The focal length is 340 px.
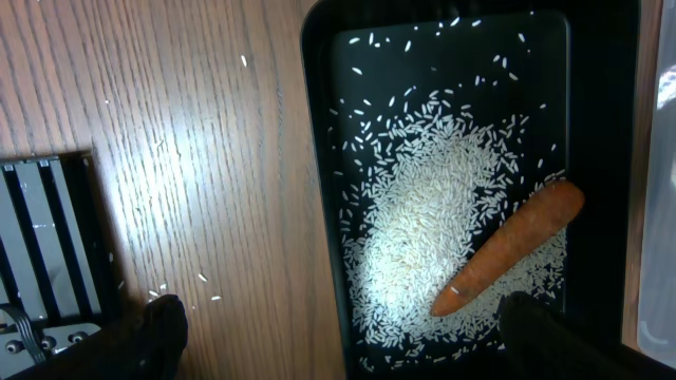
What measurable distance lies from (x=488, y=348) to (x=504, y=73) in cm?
20.8

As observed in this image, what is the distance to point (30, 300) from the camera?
8.69 inches

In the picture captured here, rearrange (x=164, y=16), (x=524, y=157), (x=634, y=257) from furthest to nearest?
(x=634, y=257)
(x=524, y=157)
(x=164, y=16)

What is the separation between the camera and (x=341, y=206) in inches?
9.29

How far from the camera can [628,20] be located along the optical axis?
0.629ft

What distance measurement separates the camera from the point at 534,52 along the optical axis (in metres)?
0.225

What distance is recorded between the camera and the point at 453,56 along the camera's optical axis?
0.725 ft

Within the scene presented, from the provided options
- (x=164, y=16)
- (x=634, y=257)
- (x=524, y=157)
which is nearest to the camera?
(x=164, y=16)

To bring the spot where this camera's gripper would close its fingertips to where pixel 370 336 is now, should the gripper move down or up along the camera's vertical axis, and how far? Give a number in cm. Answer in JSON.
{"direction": "down", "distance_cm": 7.7}

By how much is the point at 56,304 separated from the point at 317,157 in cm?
19.8

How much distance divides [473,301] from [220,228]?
0.193 m

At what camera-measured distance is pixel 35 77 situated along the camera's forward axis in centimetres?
20.6

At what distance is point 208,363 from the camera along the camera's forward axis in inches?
10.08

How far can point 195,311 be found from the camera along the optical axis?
0.247 m

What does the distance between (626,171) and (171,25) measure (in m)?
0.292

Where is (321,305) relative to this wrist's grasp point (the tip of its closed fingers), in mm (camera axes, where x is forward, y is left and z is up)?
(158, 13, -51)

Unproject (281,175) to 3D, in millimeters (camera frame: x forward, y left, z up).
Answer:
(231, 40, 10)

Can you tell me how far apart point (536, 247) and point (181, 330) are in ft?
0.728

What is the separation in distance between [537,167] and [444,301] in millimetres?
116

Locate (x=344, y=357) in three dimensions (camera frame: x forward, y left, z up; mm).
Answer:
(257, -3, -125)

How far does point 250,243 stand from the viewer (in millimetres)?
239

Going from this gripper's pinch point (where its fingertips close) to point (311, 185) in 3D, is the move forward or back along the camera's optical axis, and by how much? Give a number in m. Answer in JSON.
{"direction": "forward", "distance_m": 0.139}

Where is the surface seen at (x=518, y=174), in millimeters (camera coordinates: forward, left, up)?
(241, -125, 11)

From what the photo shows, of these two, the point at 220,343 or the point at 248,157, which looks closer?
the point at 248,157

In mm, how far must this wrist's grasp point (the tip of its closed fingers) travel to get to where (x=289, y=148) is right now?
149

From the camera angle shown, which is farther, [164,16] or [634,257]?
[634,257]

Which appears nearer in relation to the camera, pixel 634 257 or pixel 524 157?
pixel 524 157
